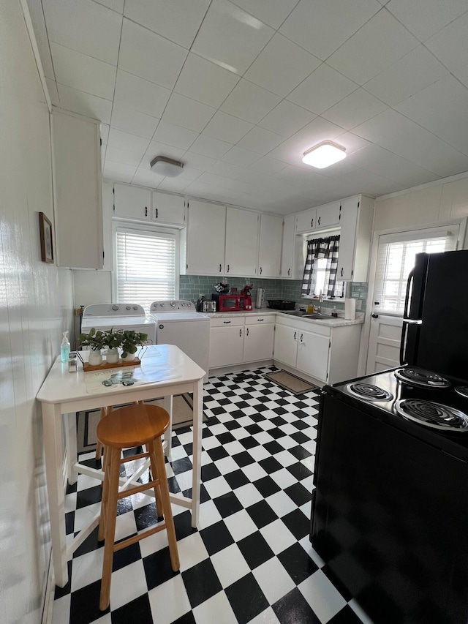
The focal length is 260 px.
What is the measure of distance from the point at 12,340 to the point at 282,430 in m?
2.19

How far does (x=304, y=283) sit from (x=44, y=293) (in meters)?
3.62

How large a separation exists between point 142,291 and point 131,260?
439mm

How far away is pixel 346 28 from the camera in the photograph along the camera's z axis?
1141 millimetres

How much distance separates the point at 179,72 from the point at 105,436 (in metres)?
1.91

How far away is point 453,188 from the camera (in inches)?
99.9

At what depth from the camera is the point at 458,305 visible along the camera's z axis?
176cm

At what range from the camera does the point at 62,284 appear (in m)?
2.09

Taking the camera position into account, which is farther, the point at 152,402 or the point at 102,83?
the point at 152,402

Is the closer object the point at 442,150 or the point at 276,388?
the point at 442,150

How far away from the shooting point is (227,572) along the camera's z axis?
3.92ft

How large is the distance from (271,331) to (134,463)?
2.61m

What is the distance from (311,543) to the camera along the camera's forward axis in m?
1.34

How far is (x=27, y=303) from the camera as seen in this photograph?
968 mm

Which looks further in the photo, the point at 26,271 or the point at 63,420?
the point at 63,420

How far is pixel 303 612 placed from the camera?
3.50 feet

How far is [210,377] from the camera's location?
11.8ft

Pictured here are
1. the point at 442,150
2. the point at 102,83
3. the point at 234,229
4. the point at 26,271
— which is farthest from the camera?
the point at 234,229

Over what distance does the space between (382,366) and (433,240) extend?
1.54 metres

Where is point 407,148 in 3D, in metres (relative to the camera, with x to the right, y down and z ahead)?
(1.40, -1.32, 2.07)

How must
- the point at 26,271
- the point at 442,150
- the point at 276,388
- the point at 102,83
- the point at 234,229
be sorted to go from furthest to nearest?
1. the point at 234,229
2. the point at 276,388
3. the point at 442,150
4. the point at 102,83
5. the point at 26,271

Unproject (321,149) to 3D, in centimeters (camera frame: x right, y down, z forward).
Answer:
(71, -131, 207)

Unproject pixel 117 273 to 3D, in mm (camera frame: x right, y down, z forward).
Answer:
(-1544, -503, 3389)
